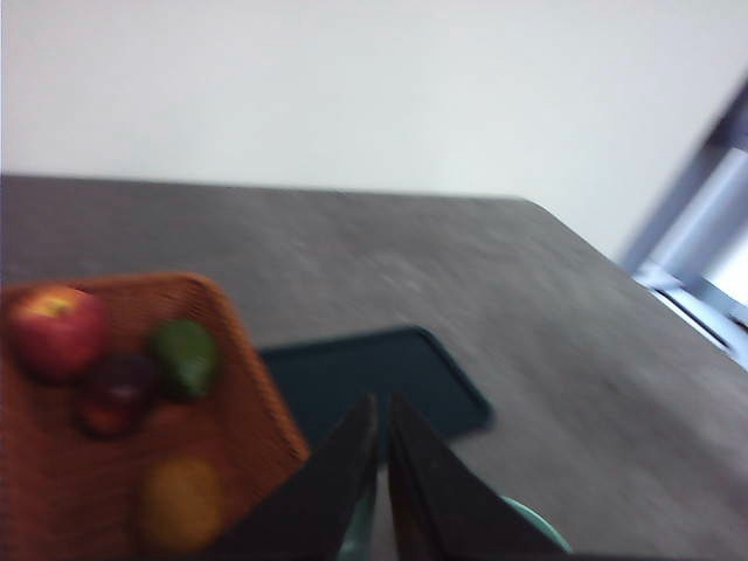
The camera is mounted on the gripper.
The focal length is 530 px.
Query: How far vertically does the basket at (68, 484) sit from the gripper's forward line, in the gripper's own frame? In centimeters, please.
Result: 19.8 cm down
Query: Tell me the sideways offset of the basket relative to the end effector. In centimeters, please.
Result: 22.5 cm left
Query: Tell me the along-axis distance from the gripper's tips to the basket. In centimeters, please.
Result: 19.9 cm
